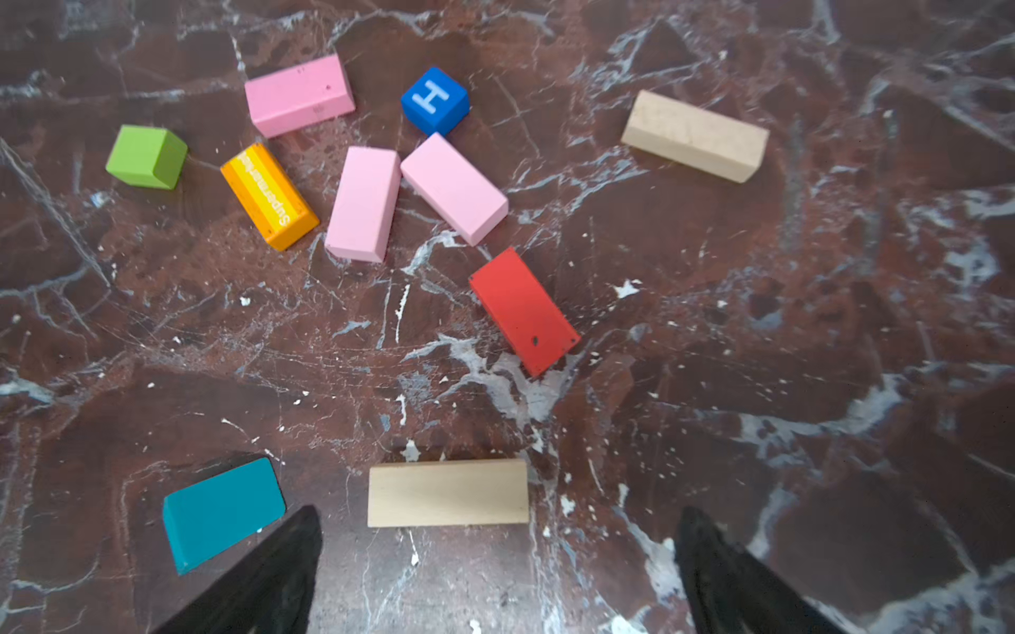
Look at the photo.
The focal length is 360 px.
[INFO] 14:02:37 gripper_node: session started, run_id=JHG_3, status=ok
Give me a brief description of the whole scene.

Several small coloured blocks are scattered over a dark reddish-brown surface with pale, marble-like veins. Most of the brighter ones are grouped toward the upper left, while others are spread out across the rest of the surface. Two dark, blurry gripper fingers show at the bottom edge.

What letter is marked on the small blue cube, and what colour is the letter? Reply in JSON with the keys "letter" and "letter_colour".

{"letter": "H", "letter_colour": "white"}

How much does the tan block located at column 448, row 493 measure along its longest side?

75 millimeters or so.

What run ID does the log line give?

The run ID is JHG_3.

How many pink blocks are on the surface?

There are three pink blocks.

